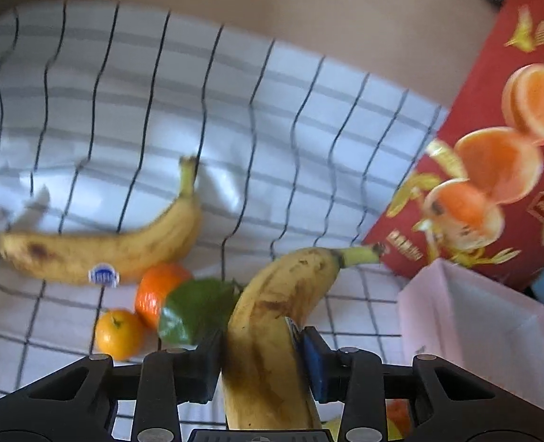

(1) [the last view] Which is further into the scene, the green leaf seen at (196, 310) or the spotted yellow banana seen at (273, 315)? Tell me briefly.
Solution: The green leaf is further away.
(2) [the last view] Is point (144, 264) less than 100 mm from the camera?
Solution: No
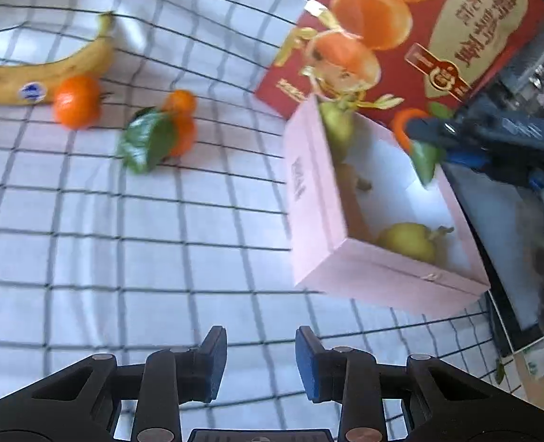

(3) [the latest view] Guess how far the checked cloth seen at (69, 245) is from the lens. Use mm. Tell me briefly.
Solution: 206 mm.
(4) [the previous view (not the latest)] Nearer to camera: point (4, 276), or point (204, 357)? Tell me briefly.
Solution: Point (204, 357), it seems.
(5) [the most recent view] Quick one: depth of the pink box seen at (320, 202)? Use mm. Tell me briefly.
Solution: Depth: 271 mm.
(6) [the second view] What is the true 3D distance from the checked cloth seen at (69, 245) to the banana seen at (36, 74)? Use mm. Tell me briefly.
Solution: I'd say 162 mm.
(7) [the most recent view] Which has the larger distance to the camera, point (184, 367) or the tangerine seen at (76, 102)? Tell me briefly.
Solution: The tangerine seen at (76, 102), by depth.
